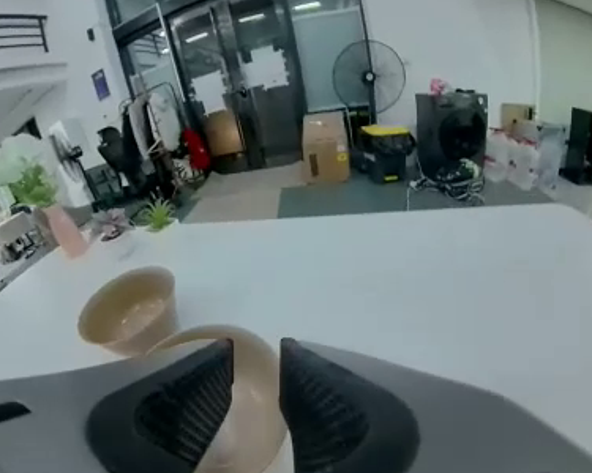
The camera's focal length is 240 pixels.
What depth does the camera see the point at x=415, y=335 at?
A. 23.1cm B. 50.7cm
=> A.
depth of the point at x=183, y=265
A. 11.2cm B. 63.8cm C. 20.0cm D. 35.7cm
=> D.
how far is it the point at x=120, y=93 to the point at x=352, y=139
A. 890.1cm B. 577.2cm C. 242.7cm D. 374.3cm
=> D.
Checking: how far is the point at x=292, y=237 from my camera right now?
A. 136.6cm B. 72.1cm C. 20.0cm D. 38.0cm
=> D.
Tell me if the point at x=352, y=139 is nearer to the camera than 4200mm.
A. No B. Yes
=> B.
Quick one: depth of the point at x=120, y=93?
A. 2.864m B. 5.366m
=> A.
